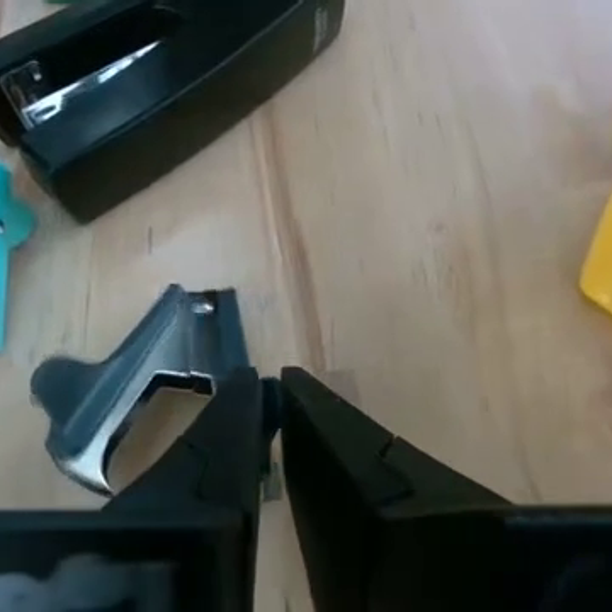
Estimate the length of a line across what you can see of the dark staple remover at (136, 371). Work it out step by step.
Physical span: about 5.7 cm
Opposite edges: (50, 452), (224, 291)
Span in the image = sqrt((224 - 50)^2 + (452 - 291)^2) = 237 px
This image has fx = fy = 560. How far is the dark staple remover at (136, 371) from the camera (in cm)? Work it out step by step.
Depth = focal length * physical span / span in the image = 560 * 5.7 / 237 = 13.5 cm
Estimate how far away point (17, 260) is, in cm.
16.3
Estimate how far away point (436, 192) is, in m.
0.158
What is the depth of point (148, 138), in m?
0.155
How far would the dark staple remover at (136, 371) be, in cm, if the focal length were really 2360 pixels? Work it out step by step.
Depth = focal length * physical span / span in the image = 2360 * 5.7 / 237 = 56.8 cm
